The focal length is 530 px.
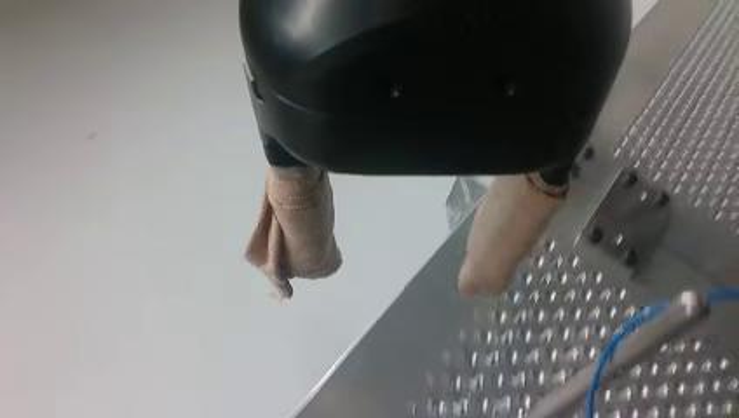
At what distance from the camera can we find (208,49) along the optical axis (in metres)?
1.397

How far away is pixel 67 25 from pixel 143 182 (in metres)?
0.582

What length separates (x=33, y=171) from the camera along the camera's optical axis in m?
1.094

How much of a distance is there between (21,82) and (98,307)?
2.124ft

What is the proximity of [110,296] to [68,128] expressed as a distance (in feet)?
1.485

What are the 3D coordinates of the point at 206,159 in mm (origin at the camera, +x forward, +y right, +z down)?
(1199, -382, -150)

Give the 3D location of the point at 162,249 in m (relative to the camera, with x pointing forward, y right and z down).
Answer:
(1.044, -0.418, 0.048)

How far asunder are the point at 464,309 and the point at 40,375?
31.70 inches

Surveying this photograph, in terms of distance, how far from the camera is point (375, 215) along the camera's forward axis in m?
1.164

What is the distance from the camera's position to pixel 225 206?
3.735ft

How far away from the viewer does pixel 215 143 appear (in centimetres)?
122.9

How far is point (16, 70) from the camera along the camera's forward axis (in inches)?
49.40

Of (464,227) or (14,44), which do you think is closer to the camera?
(464,227)

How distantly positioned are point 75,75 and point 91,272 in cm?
56.9

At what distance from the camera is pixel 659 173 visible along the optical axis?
0.480 metres

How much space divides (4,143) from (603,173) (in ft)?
3.907

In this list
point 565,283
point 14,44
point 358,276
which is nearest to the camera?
point 565,283

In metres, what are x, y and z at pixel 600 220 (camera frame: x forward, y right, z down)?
(0.427, 0.181, -0.004)

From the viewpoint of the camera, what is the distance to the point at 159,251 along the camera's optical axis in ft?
3.413

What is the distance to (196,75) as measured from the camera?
1.335 meters

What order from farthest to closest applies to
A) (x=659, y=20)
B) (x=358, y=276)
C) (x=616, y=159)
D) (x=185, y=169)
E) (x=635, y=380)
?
(x=185, y=169) → (x=358, y=276) → (x=659, y=20) → (x=616, y=159) → (x=635, y=380)

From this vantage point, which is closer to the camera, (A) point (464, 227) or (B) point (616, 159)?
(A) point (464, 227)

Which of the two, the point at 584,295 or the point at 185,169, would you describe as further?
the point at 185,169
